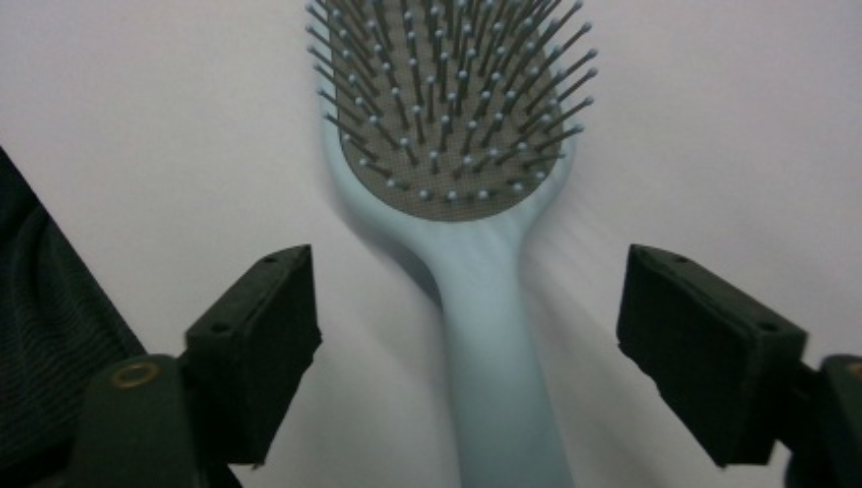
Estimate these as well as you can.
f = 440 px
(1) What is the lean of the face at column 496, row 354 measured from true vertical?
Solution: About 87 degrees
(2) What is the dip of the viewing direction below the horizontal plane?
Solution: About 77 degrees
